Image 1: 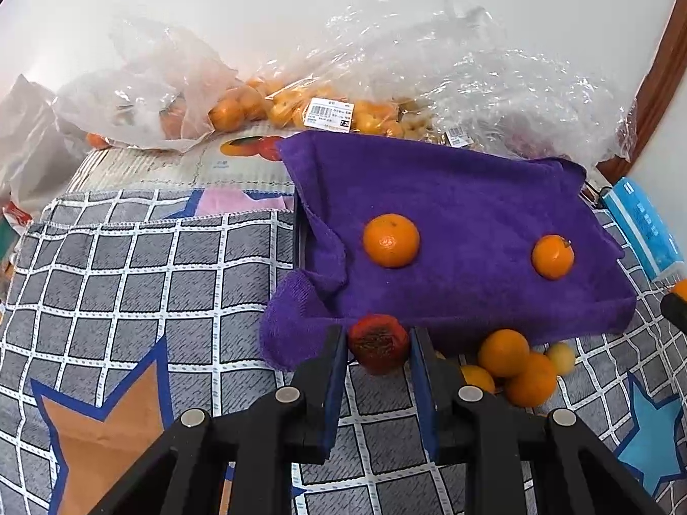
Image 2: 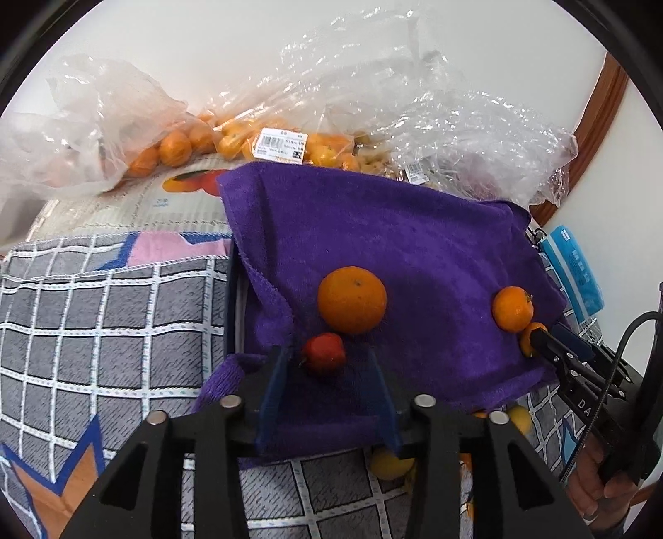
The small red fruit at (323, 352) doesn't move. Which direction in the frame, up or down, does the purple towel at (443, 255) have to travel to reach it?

down

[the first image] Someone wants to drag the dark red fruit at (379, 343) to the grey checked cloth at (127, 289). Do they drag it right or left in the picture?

left

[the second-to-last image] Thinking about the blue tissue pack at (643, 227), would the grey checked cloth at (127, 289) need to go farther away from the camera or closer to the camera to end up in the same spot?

farther

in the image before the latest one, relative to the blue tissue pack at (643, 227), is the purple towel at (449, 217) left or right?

left

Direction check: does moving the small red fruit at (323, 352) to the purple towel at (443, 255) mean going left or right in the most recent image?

right

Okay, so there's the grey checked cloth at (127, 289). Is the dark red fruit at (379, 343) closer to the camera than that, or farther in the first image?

closer

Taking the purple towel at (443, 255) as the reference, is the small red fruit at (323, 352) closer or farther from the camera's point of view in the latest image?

closer

